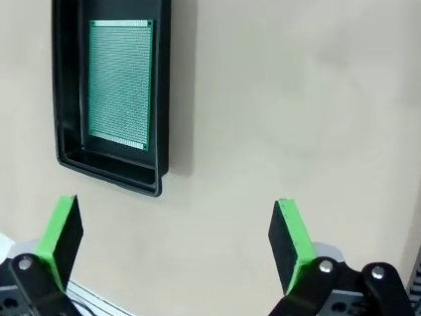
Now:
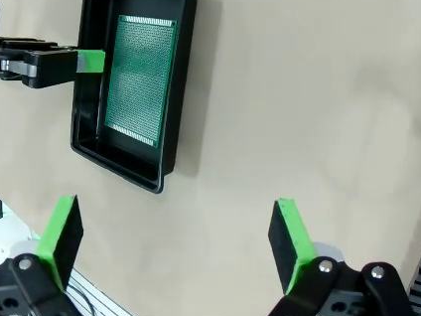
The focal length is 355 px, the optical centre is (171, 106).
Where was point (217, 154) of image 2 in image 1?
[212, 149]
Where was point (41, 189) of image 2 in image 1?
[30, 207]
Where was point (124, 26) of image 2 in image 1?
[97, 31]
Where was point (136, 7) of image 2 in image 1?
[108, 10]
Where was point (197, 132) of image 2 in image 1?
[187, 129]
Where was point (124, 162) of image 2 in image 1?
[116, 169]
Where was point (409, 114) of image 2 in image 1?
[399, 86]
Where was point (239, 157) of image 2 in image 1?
[235, 149]
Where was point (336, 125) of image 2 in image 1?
[328, 105]
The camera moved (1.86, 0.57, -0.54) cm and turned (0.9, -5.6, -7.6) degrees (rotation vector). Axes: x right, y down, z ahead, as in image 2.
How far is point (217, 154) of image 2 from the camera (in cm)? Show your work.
In image 1: (212, 149)
Lens distortion: small
Without the rotation = (212, 149) rotated by (-0.9, 5.6, 7.6) degrees = (241, 163)
Shift in x = 241 - 217 = 24 px
Pixels from centre = 241 - 171 = 70 px
Depth = (focal length · move right - pixels from centre · move ahead) / shift = (355 · 1.86 - 70 · (-0.54)) / 24 = (660.3 - (-37.8)) / 24 = 698.1 / 24 = 29.1 cm
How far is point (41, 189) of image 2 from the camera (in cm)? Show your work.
In image 1: (30, 207)
Lens distortion: too large to triangulate
Estimated depth ≈ 49.5 cm
